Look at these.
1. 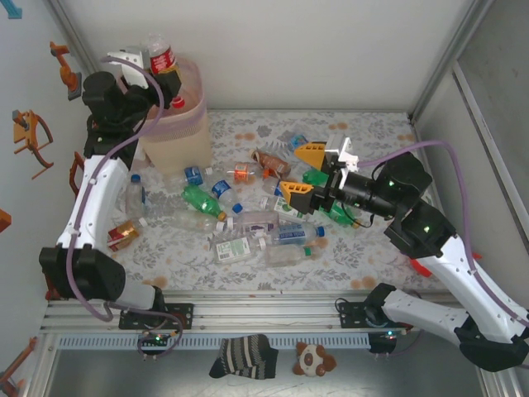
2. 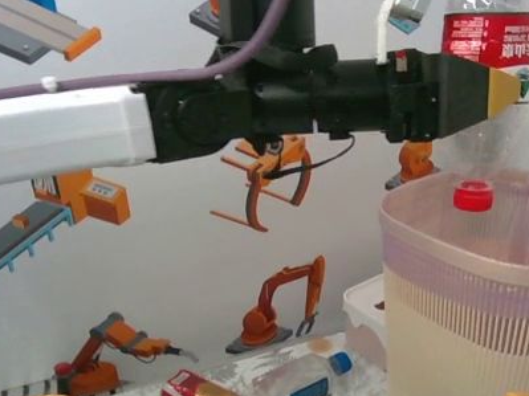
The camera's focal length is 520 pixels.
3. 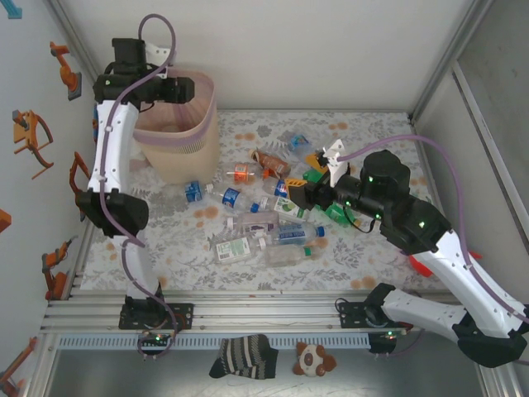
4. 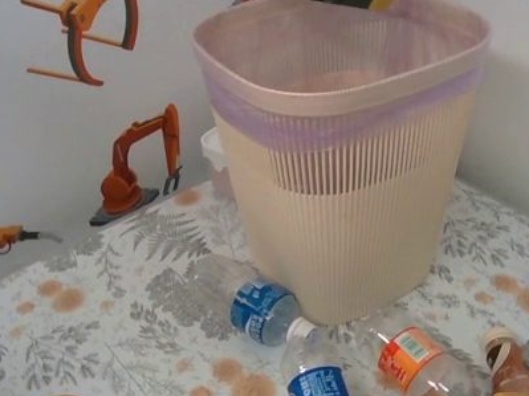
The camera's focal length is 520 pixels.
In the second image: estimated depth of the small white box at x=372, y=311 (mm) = 773
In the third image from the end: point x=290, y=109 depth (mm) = 398
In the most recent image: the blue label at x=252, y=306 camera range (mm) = 552
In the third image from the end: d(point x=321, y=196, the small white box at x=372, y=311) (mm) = 205
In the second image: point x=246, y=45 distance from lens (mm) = 374
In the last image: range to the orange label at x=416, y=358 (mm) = 477
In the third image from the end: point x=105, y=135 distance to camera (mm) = 357
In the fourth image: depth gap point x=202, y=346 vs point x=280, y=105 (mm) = 176
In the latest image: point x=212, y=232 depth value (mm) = 747
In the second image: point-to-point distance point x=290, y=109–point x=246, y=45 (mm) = 57
